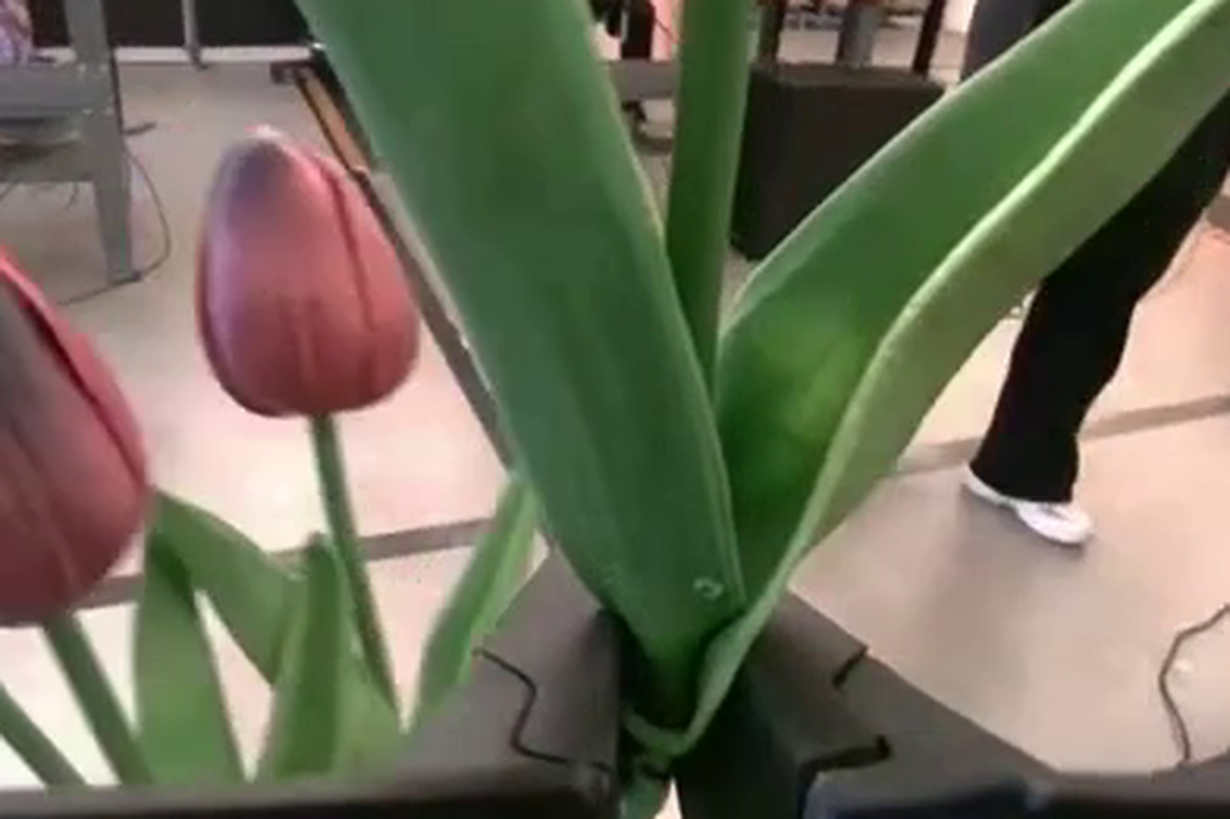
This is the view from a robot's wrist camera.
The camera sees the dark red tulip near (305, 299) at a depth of 15.9 cm.
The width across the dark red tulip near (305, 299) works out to 3.1 cm.
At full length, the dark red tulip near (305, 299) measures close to 4.5 cm.
